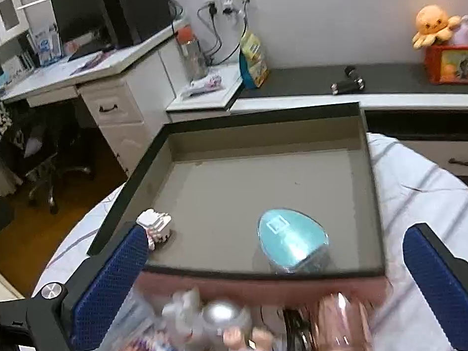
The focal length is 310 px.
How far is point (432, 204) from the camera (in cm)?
28.7
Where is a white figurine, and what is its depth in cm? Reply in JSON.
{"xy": [188, 313], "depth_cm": 20.8}
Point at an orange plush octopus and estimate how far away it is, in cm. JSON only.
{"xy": [431, 26], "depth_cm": 97.5}
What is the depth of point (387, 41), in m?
1.223
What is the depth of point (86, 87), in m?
1.097
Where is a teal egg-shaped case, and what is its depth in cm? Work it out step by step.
Pixel: (292, 239)
Edges: (259, 241), (329, 239)
Apparent size = sqrt((329 - 259)^2 + (241 - 239)^2) = 70 px
Actual size ≈ 6.1 cm
Depth = focal length * actual size / apparent size = 310 * 6.1 / 70 = 27.0 cm
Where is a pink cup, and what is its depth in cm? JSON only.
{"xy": [341, 328], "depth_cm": 18.3}
